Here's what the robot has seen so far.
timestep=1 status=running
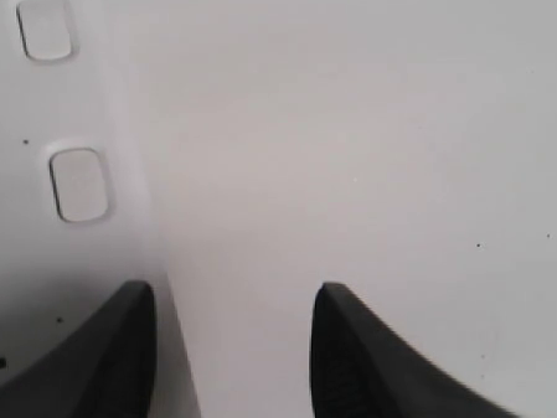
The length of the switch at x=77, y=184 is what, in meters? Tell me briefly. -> The actual length of the switch at x=77, y=184 is close to 0.019 meters.
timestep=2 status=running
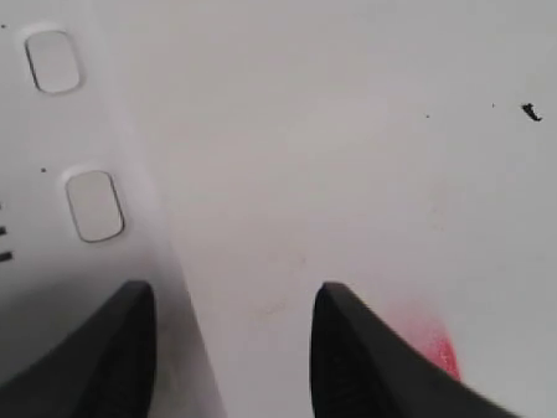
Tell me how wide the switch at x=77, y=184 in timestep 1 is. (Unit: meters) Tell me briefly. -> Side to side, the width of the switch at x=77, y=184 in timestep 1 is about 0.013 meters.
